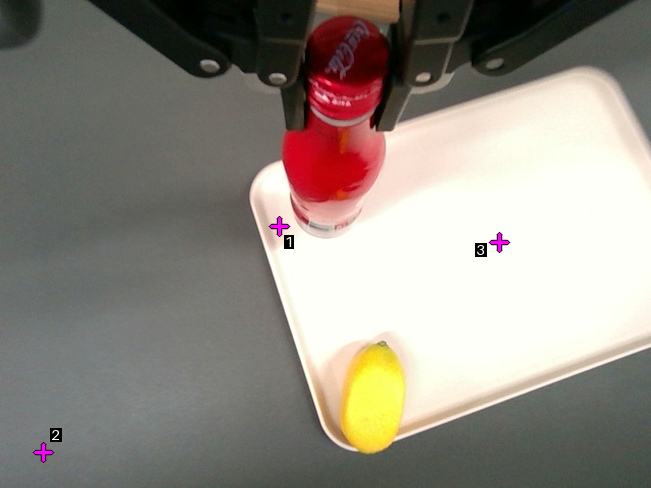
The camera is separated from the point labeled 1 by 36.0 centimetres.
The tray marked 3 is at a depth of 35.5 centimetres.
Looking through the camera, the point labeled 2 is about 32.9 centimetres away.
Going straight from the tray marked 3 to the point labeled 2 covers 43.6 centimetres.
